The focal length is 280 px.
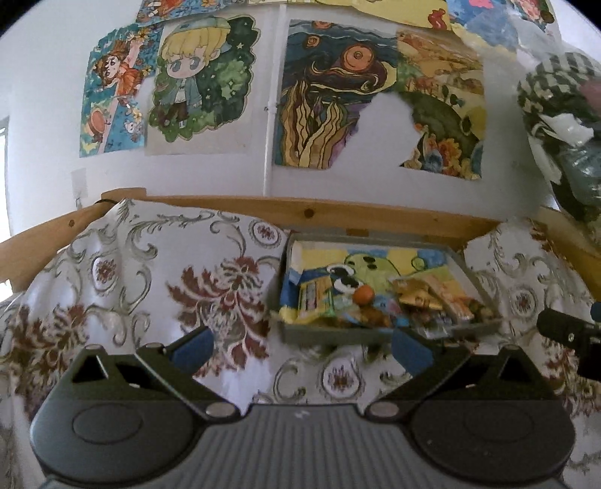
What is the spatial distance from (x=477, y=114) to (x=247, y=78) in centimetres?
57.6

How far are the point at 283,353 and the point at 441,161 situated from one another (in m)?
0.570

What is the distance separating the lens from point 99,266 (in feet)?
1.031

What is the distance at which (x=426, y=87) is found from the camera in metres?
0.525

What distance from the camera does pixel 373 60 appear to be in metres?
0.508

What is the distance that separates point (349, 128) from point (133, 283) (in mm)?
525

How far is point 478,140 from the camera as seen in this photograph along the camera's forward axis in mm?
568

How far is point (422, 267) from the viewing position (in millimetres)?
542

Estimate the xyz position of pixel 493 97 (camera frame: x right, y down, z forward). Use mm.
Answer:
(514, -441, 522)

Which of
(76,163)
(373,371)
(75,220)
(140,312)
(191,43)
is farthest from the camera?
(76,163)

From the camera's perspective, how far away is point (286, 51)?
497 millimetres

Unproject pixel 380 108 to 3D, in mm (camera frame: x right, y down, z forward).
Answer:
(176, -349, 550)

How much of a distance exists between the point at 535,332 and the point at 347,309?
327 mm

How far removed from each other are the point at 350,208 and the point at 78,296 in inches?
20.11

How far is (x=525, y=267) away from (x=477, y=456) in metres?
0.546

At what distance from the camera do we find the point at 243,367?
1.081 ft

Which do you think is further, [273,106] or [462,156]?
[462,156]

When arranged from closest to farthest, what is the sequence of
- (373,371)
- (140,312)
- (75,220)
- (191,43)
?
(140,312)
(373,371)
(75,220)
(191,43)

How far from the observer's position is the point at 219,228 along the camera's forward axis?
0.437 m

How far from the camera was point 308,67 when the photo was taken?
1.682 ft

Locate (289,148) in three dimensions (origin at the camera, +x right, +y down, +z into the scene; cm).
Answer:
(-3.0, -24.9, 57.8)

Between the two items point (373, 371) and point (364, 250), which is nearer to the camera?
point (373, 371)

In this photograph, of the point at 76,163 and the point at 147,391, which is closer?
the point at 147,391
